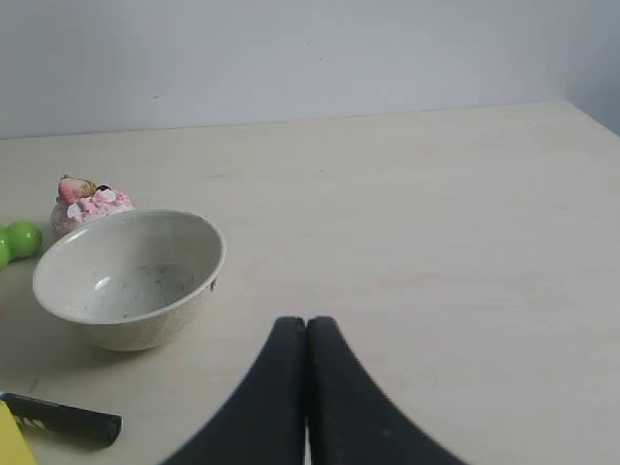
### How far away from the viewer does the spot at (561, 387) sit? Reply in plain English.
The camera is 0.324 m from the spot at (561, 387).

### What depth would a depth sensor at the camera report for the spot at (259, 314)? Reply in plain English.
Depth: 0.381 m.

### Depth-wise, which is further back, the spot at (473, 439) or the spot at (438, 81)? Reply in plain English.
The spot at (438, 81), I'd say.

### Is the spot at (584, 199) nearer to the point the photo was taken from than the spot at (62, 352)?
no

